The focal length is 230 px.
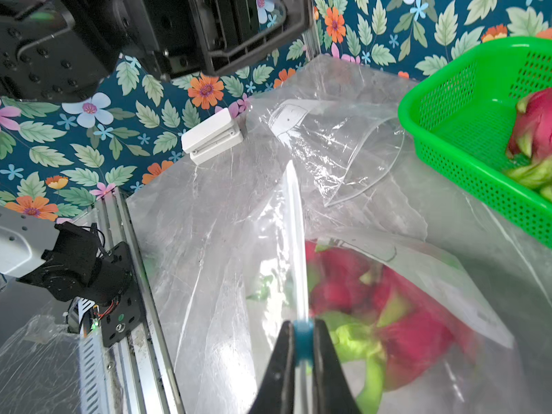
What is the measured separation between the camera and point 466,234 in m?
0.313

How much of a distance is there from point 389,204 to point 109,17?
1.289ft

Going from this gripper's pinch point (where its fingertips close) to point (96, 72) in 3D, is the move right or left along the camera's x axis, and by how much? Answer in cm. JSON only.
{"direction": "left", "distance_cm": 14.7}

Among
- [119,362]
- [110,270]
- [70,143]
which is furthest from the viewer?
[70,143]

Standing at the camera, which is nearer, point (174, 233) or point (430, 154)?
point (430, 154)

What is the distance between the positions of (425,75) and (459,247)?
41.9cm

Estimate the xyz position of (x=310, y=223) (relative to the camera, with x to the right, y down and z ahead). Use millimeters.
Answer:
(66, 27, 417)

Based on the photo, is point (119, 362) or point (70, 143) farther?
point (70, 143)

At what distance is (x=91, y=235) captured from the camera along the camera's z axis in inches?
16.66

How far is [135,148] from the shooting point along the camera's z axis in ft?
2.212

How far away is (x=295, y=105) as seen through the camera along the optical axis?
1.531 ft

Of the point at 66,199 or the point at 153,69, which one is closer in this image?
the point at 153,69

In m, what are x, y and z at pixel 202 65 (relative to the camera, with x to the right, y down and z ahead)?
(-0.050, -0.092, 0.165)

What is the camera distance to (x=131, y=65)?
0.576 meters

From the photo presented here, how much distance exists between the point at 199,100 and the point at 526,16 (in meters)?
0.717

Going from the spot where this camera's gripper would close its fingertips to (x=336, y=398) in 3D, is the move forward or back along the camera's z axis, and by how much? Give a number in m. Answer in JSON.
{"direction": "back", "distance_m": 0.036}

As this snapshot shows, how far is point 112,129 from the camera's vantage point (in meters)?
0.626

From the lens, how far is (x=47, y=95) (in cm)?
19.8

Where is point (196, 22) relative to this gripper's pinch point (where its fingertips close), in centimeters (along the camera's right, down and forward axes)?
(-5.8, -15.5, 5.0)

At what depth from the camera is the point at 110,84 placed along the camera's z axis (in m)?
0.577

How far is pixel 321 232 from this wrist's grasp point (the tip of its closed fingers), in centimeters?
31.0

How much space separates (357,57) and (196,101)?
48.1 cm

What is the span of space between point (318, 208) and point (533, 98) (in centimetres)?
34.3

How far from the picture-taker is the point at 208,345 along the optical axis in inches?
14.52

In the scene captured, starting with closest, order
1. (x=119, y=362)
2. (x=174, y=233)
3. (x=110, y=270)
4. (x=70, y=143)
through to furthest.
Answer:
(x=119, y=362) → (x=110, y=270) → (x=174, y=233) → (x=70, y=143)

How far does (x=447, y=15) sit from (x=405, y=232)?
41.1 cm

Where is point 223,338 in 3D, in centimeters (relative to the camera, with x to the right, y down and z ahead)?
(-7.8, 18.6, 36.6)
